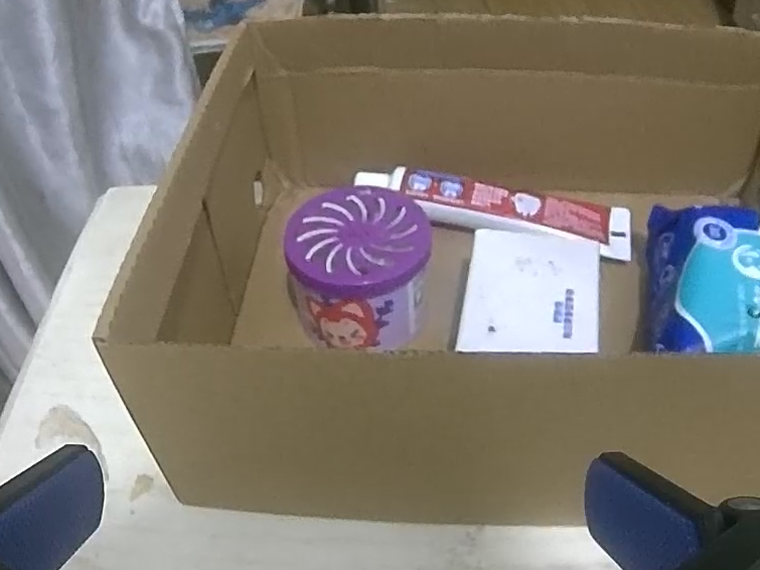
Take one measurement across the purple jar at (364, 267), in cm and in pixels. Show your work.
Real size ≈ 5.7 cm
Edges: (286, 265), (426, 270)
Size in the image = √((426 − 286)² + (270 − 265)²) = 140 px
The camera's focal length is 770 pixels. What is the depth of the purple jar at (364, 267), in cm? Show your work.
Depth = focal length × real size ÷ size in the image = 770 × 5.7 ÷ 140 = 31.4 cm
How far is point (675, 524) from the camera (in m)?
0.101
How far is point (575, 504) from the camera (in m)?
0.258
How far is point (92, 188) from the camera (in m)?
0.718
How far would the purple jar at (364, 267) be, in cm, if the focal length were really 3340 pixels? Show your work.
Depth = focal length × real size ÷ size in the image = 3340 × 5.7 ÷ 140 = 136.0 cm
